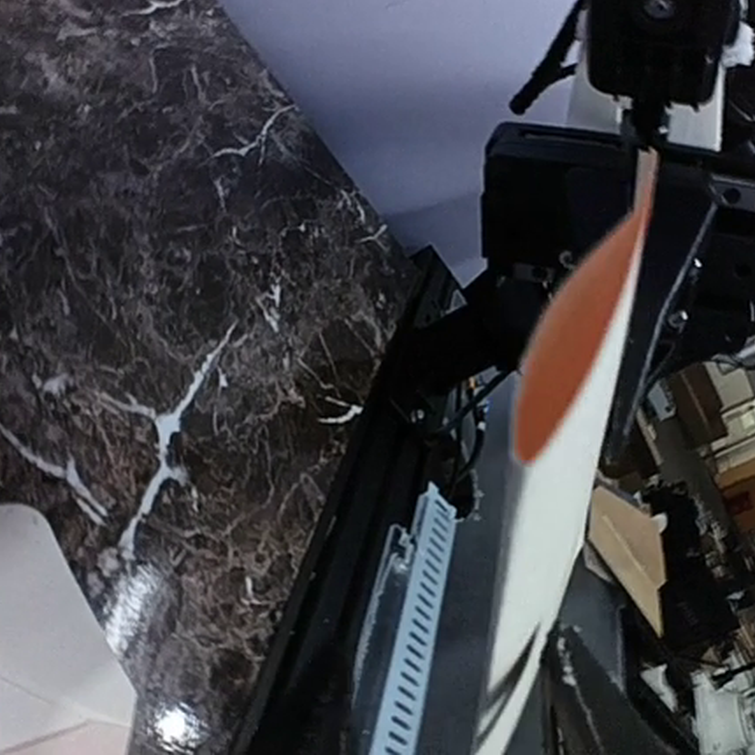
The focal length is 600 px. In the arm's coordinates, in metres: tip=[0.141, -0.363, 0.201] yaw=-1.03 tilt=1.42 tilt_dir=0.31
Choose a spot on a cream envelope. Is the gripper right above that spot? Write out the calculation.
Cream envelope: at (4, 666)
Where the gripper would land: (36, 705)
Gap right in the picture ≈ -0.017 m
Gap up in the picture ≈ 0.008 m
Picture right, in the arm's axes = (cos(yaw), sin(yaw)) = (cos(-1.03), sin(-1.03)) = (0.515, -0.857)
Picture up, in the arm's axes = (-sin(yaw), cos(yaw)) = (0.857, 0.515)
Move = gap right * picture right + gap up * picture up = -0.017 * (0.515, -0.857) + 0.008 * (0.857, 0.515) = (-0.002, 0.019) m
Goal = tip + move = (0.141, -0.363) + (-0.002, 0.019) = (0.139, -0.344) m
Distance to move = sqrt((-0.002)^2 + 0.019^2) = 0.019 m
Lined up (within 0.02 m)? 0.019 < 0.02, so yes
